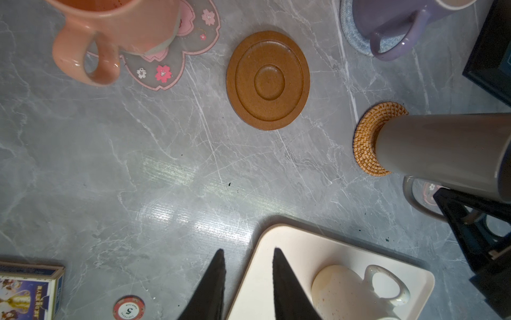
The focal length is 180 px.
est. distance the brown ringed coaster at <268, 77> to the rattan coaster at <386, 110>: 7.5in
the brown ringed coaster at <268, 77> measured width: 4.3in
